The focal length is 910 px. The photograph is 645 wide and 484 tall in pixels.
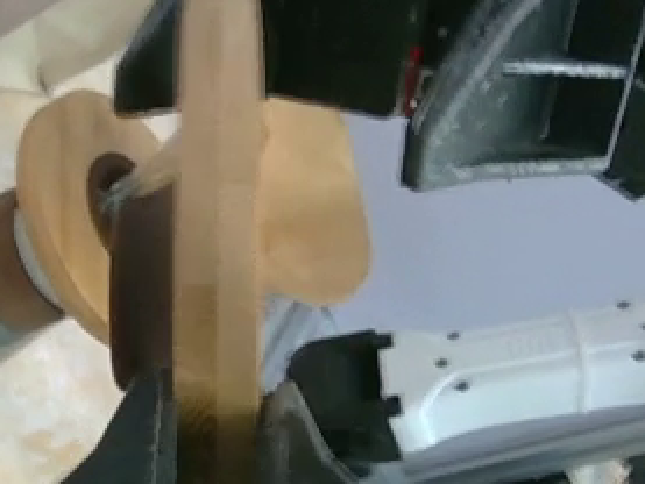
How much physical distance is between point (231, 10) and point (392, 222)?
0.749 metres

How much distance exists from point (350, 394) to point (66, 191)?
10.51 inches

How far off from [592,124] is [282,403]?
0.137 m

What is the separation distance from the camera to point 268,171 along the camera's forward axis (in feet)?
1.321

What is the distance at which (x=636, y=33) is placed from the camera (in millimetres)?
226

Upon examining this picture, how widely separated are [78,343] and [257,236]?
1.507 feet

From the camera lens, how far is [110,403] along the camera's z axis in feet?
1.862

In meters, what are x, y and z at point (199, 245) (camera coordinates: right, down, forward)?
(-0.017, 0.001, 0.126)

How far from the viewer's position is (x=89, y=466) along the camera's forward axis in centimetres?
9.9

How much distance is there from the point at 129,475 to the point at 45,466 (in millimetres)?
432

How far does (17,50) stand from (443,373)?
34.1 cm

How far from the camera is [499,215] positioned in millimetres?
856

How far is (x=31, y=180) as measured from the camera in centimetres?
34.5

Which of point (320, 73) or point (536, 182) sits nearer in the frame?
point (320, 73)

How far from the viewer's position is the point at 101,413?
557mm

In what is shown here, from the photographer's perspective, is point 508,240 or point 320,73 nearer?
point 320,73

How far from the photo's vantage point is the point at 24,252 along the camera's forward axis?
0.372 m

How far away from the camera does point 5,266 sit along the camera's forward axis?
0.377m

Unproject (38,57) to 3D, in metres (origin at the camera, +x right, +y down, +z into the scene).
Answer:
(-0.191, -0.125, 0.600)

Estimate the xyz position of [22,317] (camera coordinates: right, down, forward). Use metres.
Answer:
(-0.132, 0.033, 0.387)
